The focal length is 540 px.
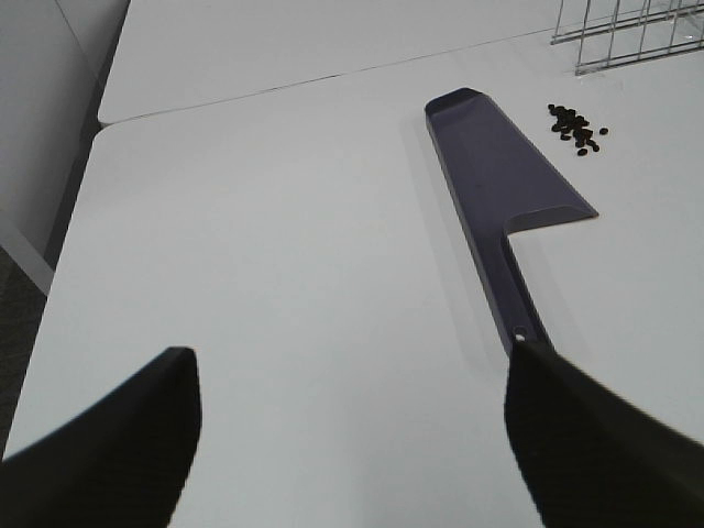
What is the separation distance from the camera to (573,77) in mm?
629

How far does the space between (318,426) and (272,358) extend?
0.230ft

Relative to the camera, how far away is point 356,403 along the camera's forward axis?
0.395 meters

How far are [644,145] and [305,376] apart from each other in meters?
0.397

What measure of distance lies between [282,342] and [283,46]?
495mm

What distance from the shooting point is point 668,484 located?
0.068 meters

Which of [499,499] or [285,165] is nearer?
[499,499]

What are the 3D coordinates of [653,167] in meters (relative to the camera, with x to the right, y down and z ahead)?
(0.286, -0.068, 0.515)

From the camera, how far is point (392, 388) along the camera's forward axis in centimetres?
39.9

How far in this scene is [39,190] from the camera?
638 millimetres

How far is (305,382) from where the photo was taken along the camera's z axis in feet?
1.353

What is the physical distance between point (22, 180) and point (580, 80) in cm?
63.8

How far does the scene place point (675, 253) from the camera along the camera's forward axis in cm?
44.7

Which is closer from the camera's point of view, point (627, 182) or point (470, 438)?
point (470, 438)

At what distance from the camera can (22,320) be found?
1443 millimetres

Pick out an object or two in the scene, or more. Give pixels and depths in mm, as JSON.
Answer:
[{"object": "dustpan", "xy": [499, 182], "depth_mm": 529}]

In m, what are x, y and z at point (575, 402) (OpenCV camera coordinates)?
(0.038, 0.027, 0.091)

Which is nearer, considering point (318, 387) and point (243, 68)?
point (318, 387)
